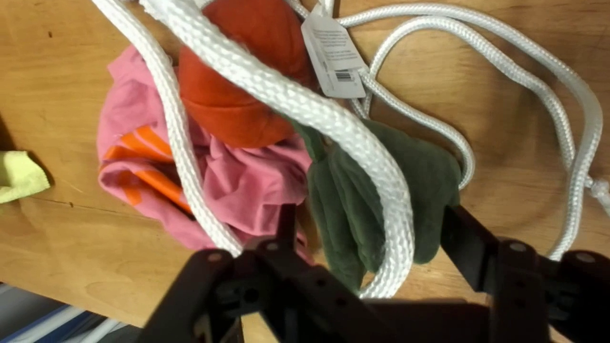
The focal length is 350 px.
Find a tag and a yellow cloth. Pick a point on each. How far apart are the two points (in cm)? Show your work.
Tag: pixel (335, 57), depth ≈ 18.5 cm
Yellow cloth: pixel (24, 181), depth ≈ 36.2 cm
Difference across the image ≈ 31.5 cm
Depth difference = 36.2 - 18.5 = 17.7 cm
Total distance = √(difference across the image² + depth difference²) = √(31.5² + 17.7²) = 36.1 cm
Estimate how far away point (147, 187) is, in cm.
23.2
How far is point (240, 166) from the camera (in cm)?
21.3
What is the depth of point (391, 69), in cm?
20.4
